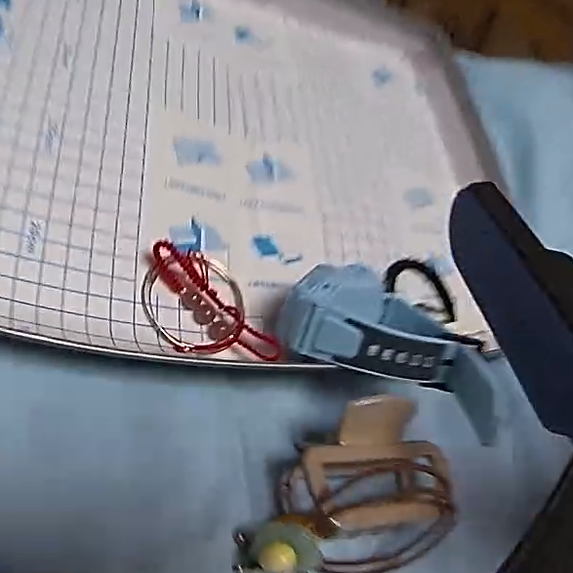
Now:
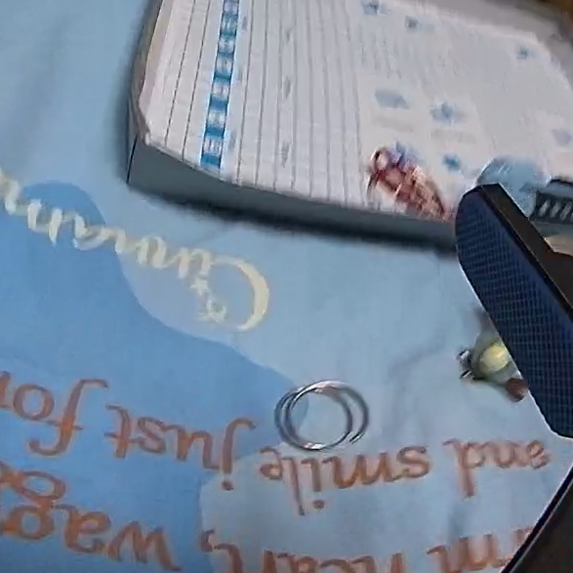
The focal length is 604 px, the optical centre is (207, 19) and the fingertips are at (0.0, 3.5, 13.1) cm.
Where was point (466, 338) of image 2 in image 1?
[249, 513]
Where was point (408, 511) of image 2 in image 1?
out of view
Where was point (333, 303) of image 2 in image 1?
[76, 461]
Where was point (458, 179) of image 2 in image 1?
[271, 269]
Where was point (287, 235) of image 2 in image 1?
[24, 363]
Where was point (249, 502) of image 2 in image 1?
out of view
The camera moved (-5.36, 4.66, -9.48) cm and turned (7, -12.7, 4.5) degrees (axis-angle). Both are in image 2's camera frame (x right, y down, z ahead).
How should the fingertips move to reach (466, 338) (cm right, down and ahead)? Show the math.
In image 1: (249, 513)
Lens distortion: too large to triangulate
Depth by eye ~ 22.4 cm
Right of the camera ~ 11.5 cm
Down from the camera ~ 14.2 cm
From the fingertips = (right, down, depth) - fingertips = (11.5, 14.2, 22.4) - (0.0, 3.5, 13.1) = (11.5, 10.7, 9.3) cm
Between the fingers? no
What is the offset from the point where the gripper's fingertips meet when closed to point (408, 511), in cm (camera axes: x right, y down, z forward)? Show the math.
In image 1: out of view, so can't triangulate
Depth by eye ~ 14.1 cm
Right of the camera ~ 6.6 cm
Down from the camera ~ 16.2 cm
From the fingertips = (right, down, depth) - fingertips = (6.6, 16.2, 14.1) - (0.0, 3.5, 13.1) = (6.6, 12.7, 1.0) cm
Between the fingers? no
